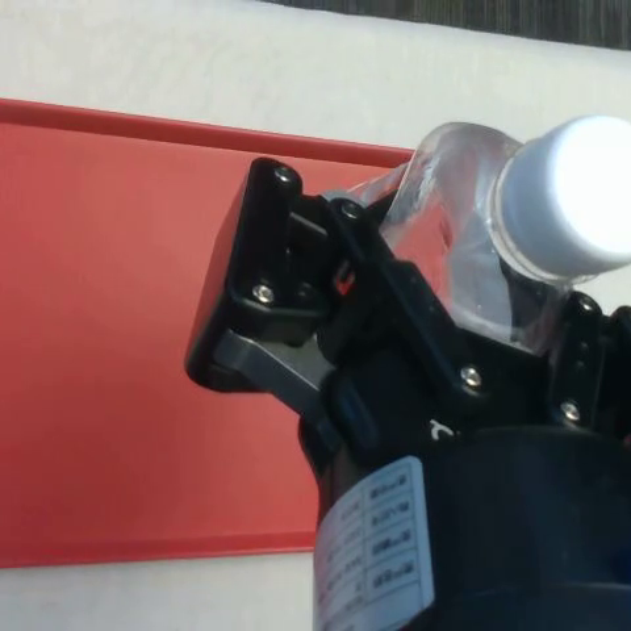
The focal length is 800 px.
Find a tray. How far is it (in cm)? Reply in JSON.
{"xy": [71, 447], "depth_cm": 46.4}
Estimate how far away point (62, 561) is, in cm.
45.6
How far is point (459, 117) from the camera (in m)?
0.561
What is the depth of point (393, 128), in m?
0.545
